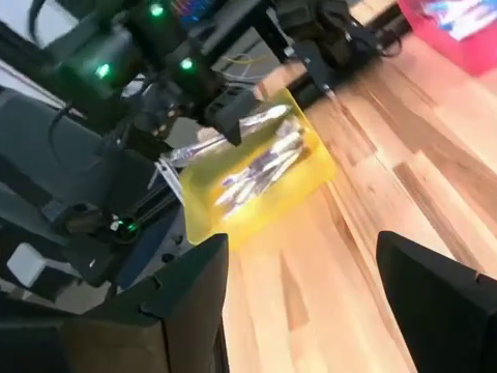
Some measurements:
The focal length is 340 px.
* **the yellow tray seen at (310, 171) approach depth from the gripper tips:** 0.372 m
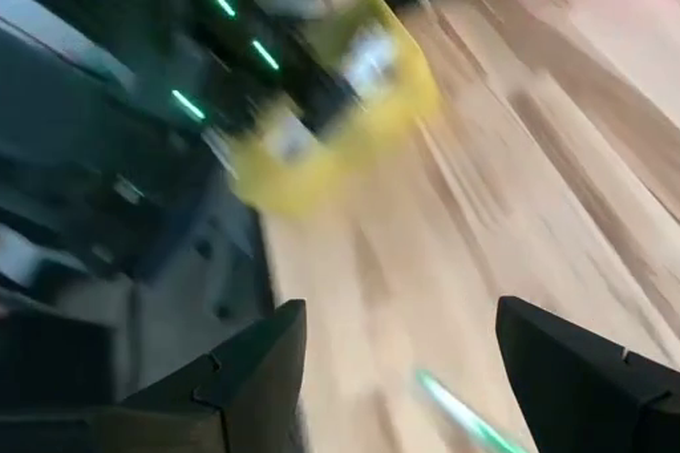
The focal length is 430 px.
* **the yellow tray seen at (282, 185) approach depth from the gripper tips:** 0.385 m
